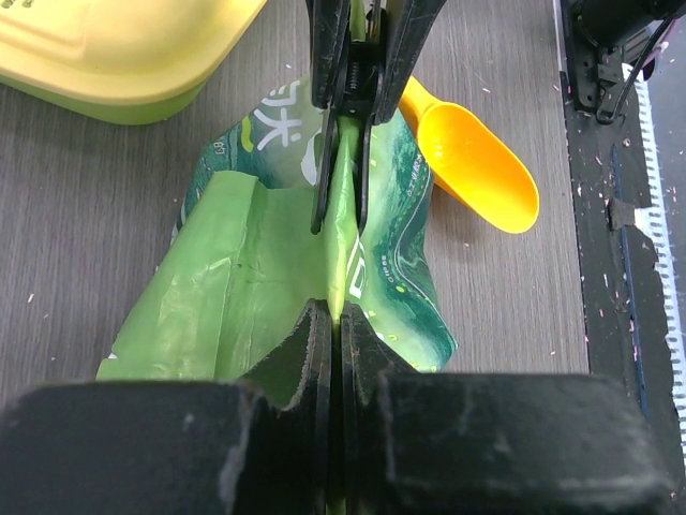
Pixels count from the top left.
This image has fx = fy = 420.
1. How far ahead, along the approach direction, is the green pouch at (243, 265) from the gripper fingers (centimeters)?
1.8
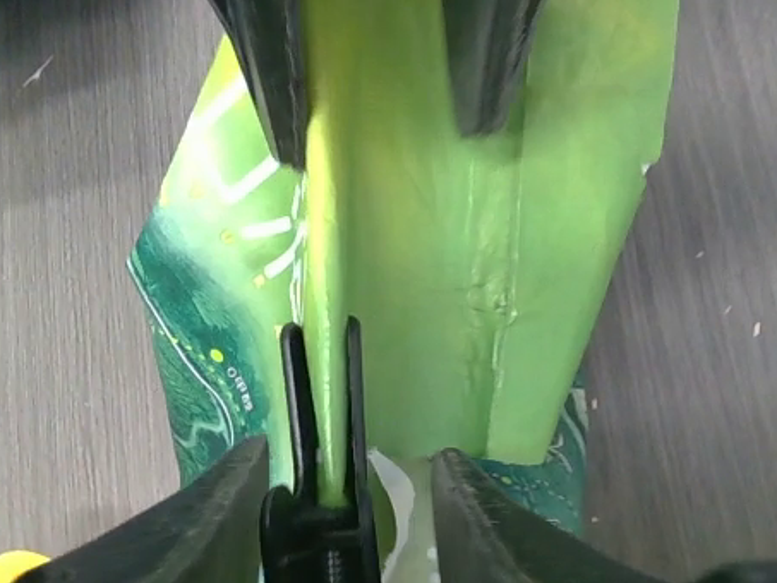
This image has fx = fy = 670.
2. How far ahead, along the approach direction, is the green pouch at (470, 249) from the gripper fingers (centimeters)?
4.6
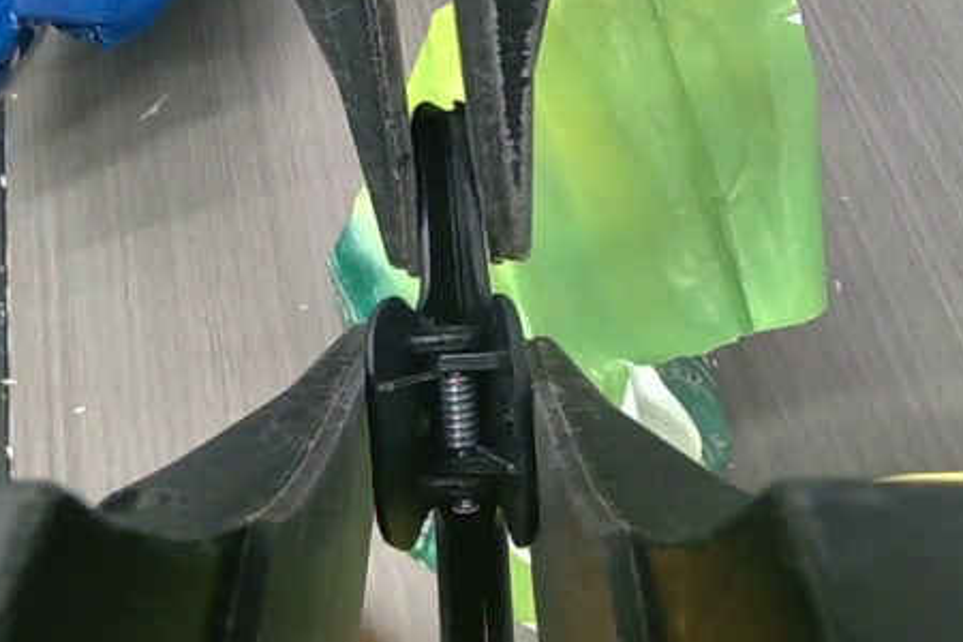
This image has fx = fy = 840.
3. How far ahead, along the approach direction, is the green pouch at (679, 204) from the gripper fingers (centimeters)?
8.2
